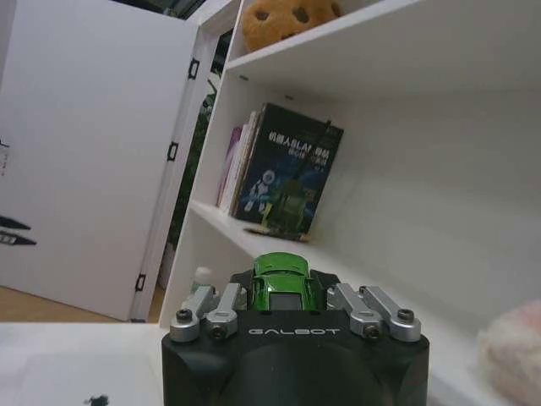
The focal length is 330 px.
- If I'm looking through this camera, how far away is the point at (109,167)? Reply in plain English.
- Looks like 7.2 ft.
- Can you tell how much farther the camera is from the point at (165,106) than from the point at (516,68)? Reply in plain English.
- Around 5.9 ft deeper.
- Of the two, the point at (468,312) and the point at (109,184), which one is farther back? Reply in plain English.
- Farther: the point at (109,184)
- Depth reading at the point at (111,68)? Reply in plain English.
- I'd estimate 6.9 ft.
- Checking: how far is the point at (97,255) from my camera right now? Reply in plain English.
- The point at (97,255) sits about 7.4 ft away.
